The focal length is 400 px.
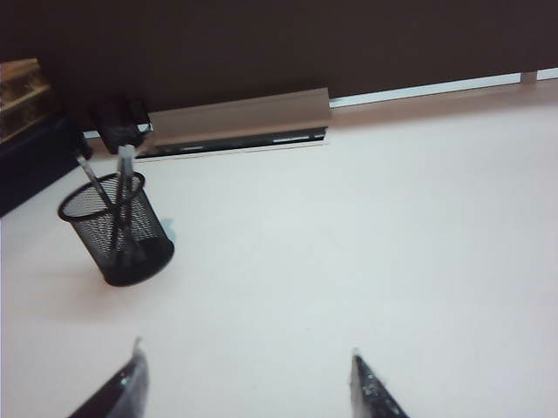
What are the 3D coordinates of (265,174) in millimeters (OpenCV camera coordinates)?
(-28, -49, 586)

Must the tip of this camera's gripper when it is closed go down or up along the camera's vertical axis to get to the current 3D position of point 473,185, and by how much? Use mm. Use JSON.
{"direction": "up", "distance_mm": 62}

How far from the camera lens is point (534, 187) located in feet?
1.387

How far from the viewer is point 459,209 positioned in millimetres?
421

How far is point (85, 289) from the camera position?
45.0cm

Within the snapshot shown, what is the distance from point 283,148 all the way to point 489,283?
39.4 centimetres

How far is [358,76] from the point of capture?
691 millimetres

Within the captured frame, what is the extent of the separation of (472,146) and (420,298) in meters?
0.276

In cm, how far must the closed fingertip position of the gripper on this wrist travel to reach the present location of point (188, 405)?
24.1

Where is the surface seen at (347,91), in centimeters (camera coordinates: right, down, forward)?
(11.4, -20.8, 71.3)

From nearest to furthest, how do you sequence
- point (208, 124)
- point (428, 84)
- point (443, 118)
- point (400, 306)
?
point (400, 306) < point (443, 118) < point (428, 84) < point (208, 124)

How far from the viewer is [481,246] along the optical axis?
1.215ft

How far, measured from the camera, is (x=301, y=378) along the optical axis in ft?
0.976

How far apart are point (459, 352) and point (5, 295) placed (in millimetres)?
495

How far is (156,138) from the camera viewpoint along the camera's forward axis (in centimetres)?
82.5

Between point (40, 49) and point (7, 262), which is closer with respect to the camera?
point (7, 262)

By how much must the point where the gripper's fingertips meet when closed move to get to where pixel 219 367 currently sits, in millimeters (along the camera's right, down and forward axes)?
(-44, 92, 226)

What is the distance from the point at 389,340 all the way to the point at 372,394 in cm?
24.4

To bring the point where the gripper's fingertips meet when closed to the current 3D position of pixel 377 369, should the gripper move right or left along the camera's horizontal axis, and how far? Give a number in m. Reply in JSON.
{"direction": "right", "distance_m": 0.077}

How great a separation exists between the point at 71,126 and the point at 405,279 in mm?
705

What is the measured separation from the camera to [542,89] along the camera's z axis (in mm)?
617

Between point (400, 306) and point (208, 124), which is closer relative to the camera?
point (400, 306)

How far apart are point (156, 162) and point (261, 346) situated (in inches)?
19.16

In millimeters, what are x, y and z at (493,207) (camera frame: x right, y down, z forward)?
(217, 0, 412)

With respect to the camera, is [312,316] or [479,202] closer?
[312,316]

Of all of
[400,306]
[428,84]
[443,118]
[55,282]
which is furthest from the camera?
[428,84]

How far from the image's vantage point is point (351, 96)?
2.350ft
